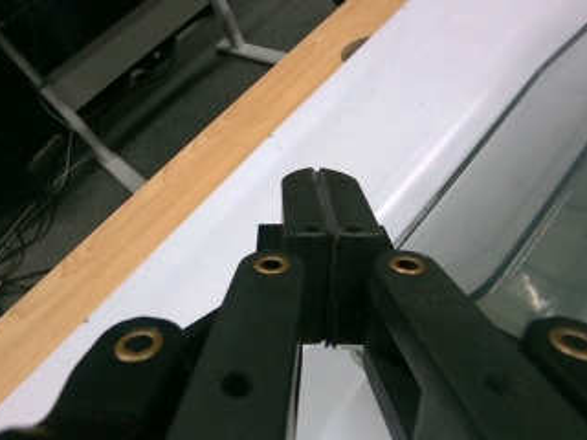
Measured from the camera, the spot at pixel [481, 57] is 32.0 cm away.
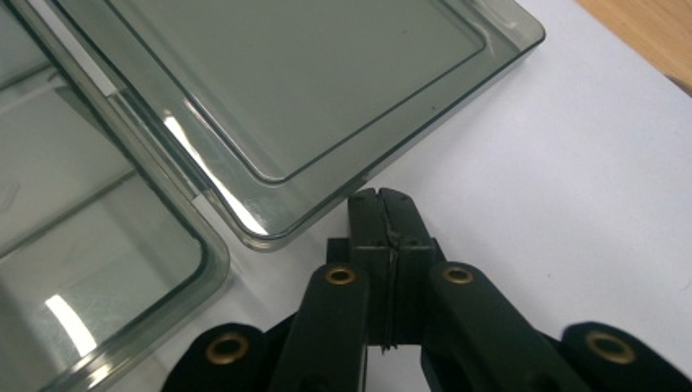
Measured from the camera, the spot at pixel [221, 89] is 11.8 cm away.
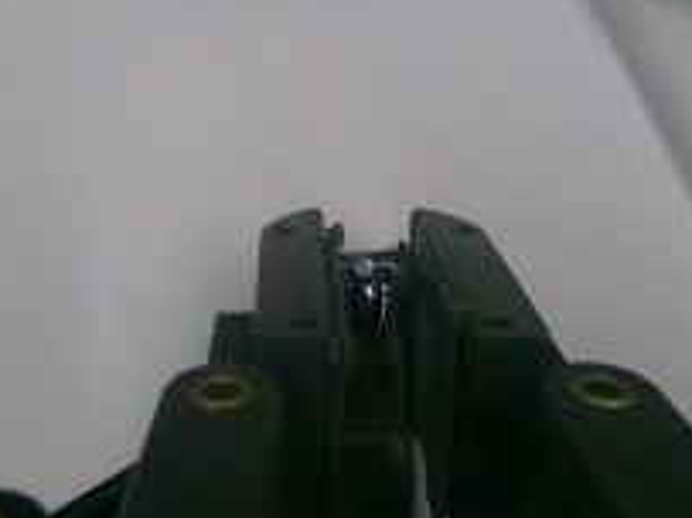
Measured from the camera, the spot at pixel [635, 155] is 13.0 cm away.
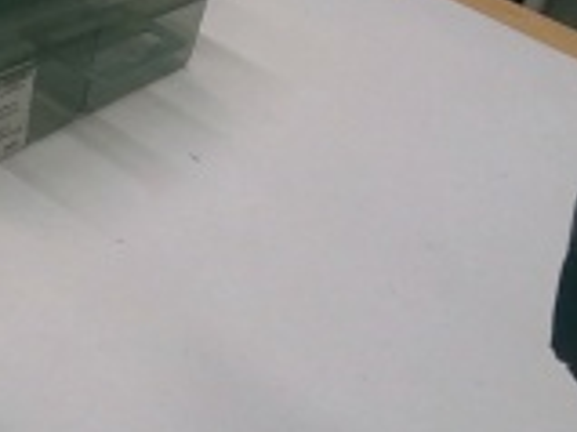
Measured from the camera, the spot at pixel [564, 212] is 30.0 cm away.
